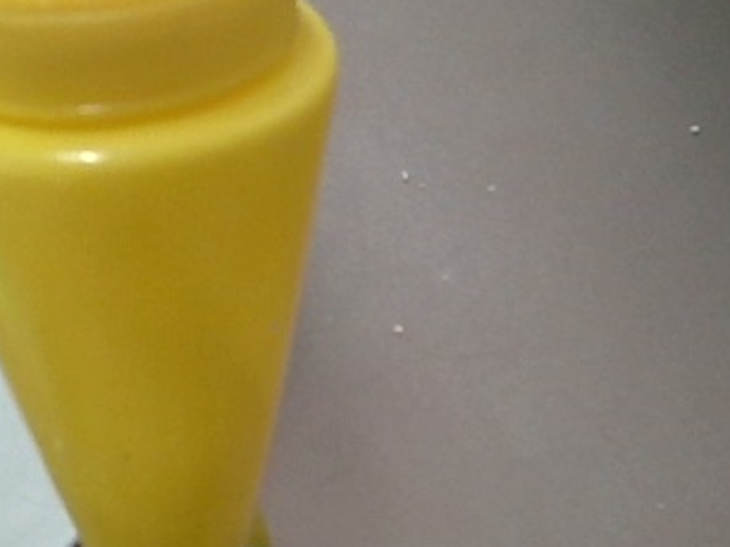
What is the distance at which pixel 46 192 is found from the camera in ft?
0.244

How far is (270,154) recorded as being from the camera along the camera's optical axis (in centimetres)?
8.0

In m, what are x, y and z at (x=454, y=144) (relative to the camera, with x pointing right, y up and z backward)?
(0.031, 0.046, -0.338)

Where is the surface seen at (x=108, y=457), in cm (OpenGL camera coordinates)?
(-2.7, -1.9, -9.4)

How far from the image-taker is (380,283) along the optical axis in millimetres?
320

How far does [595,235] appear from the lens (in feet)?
1.043

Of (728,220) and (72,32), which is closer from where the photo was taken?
(72,32)

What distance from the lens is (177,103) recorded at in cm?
7.4

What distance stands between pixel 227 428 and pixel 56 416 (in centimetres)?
1.8

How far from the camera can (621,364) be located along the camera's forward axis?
29.9cm

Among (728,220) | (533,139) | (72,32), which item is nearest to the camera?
(72,32)

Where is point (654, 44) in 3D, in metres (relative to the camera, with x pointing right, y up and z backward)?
(0.103, 0.082, -0.345)

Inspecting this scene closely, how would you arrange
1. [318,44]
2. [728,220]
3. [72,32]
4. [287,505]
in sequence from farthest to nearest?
[728,220] > [287,505] > [318,44] > [72,32]

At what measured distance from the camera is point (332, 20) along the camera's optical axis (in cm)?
36.7

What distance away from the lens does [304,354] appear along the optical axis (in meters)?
0.312

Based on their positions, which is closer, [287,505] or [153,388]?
[153,388]

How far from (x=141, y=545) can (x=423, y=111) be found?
262 mm

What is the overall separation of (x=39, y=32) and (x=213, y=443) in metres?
0.046

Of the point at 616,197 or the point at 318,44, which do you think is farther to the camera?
the point at 616,197

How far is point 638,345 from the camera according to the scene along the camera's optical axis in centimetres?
30.1

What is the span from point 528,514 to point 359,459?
54 millimetres

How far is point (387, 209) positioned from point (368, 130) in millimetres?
34
